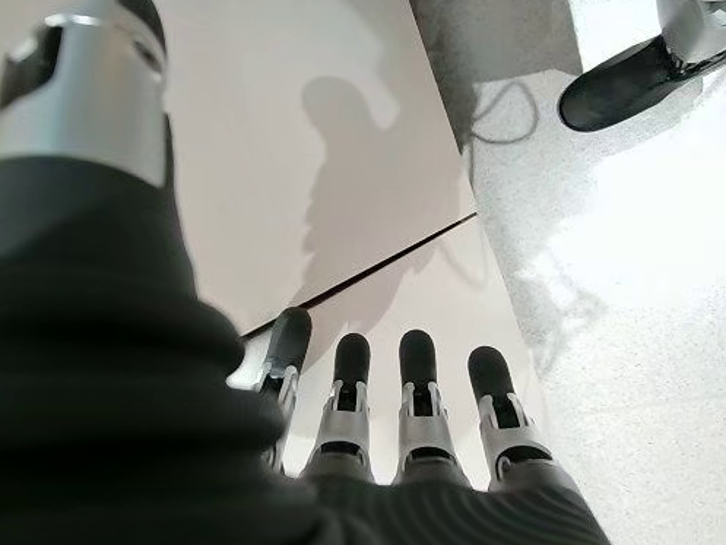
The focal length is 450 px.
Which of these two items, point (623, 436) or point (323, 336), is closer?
point (323, 336)

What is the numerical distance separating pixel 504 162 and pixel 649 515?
0.480m

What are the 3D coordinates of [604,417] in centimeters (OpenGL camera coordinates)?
(31.5, -18.9, -60.9)

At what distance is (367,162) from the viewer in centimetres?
29.0

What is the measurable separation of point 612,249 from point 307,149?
1.566 feet

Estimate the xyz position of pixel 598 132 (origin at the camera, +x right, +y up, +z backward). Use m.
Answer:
(0.281, 0.168, -0.545)

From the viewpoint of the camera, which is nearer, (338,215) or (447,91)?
(338,215)

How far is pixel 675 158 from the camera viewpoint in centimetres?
52.4

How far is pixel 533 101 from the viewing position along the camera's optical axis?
56.3 cm

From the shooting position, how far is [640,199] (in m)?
0.544

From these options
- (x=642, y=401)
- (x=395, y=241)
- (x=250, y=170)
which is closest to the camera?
(x=250, y=170)

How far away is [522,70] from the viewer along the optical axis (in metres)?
0.558

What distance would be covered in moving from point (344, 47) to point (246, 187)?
0.184m

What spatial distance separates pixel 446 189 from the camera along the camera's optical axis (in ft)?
1.452

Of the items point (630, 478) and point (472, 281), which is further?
point (630, 478)

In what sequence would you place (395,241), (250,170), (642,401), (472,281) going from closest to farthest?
(250,170) → (395,241) → (472,281) → (642,401)

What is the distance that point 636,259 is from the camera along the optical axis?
559 mm

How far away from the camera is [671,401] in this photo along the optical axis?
573mm

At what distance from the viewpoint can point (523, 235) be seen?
1.958 feet

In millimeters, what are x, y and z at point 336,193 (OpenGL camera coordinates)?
(-14, 42, -242)

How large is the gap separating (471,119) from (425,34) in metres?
0.124

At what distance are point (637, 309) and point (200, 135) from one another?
57.5cm

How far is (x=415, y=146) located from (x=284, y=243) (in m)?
0.237
